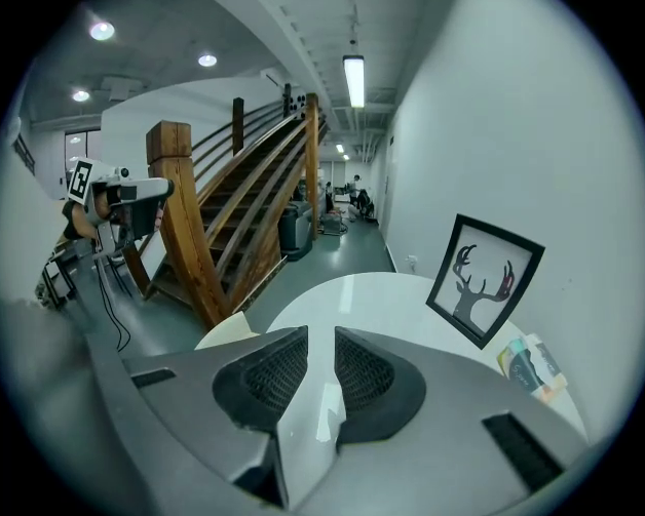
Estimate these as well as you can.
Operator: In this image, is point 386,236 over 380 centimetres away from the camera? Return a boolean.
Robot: false
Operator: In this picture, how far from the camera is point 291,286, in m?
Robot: 1.553
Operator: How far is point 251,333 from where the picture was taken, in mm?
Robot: 390
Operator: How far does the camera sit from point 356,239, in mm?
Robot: 2750
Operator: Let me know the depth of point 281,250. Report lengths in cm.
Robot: 189.3
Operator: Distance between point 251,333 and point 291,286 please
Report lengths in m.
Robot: 1.173
